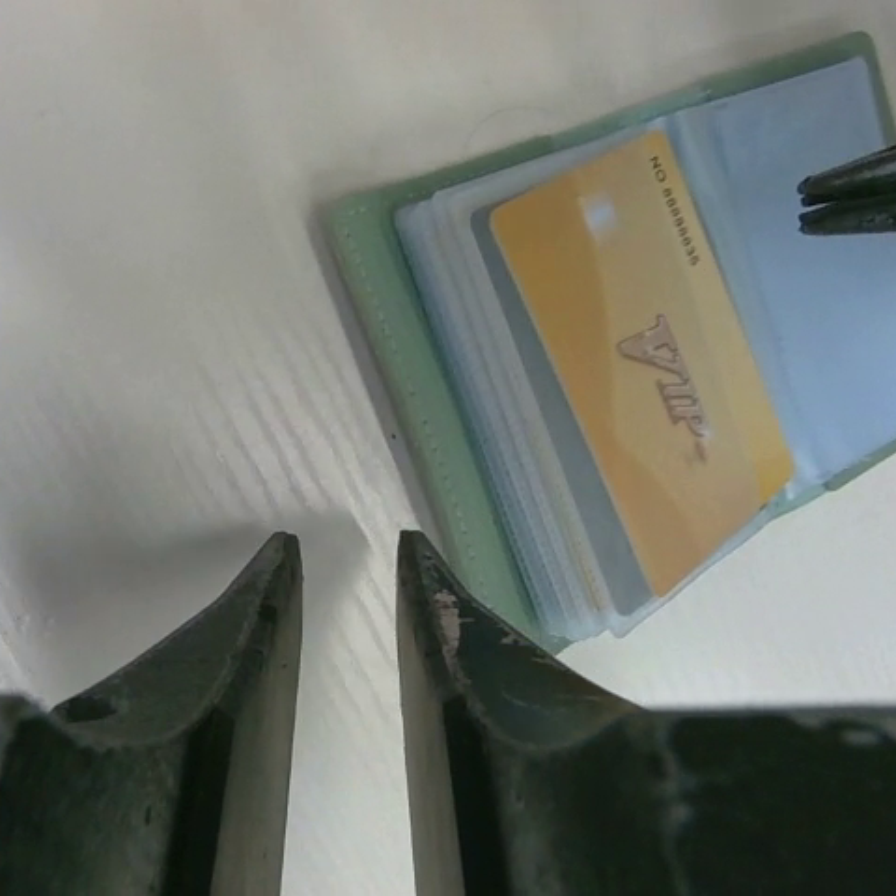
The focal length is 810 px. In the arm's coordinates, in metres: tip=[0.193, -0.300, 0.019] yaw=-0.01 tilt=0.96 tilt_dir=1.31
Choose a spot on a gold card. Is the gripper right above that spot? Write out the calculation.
Gold card: pixel (600, 238)
Where the gripper would land: (328, 546)
Error right in the picture ~ 0.051 m
Error up in the picture ~ 0.062 m
Picture right, in the arm's axes = (cos(yaw), sin(yaw)) = (cos(-0.01), sin(-0.01)) = (1.000, -0.010)
Picture up, in the arm's axes = (-sin(yaw), cos(yaw)) = (0.010, 1.000)
Move = error right * picture right + error up * picture up = 0.051 * (1.000, -0.010) + 0.062 * (0.010, 1.000) = (0.052, 0.061) m
New position = tip + move = (0.193, -0.300) + (0.052, 0.061) = (0.245, -0.239) m
Distance to move = sqrt(0.052**2 + 0.061**2) = 0.080 m
Lined up (within 0.02 m)? 0.080 >= 0.02, so no
